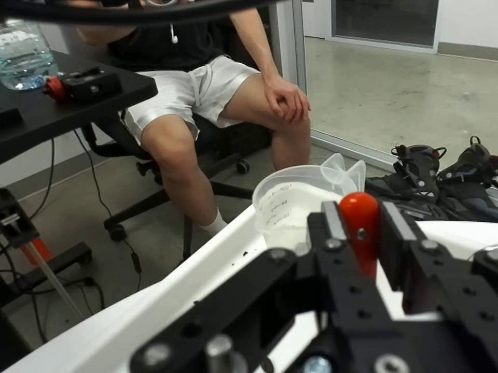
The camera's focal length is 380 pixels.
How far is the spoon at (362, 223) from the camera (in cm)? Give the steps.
Actual size ≈ 3.8 cm
Endpoints: (355, 192), (374, 277)
Size in the image = √((374 − 355)² + (277 − 192)²) = 87 px
Depth = focal length × actual size ÷ size in the image = 380 × 3.8 ÷ 87 = 16.6 cm
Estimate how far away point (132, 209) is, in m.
1.416
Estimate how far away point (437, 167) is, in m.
1.454
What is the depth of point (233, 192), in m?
1.446
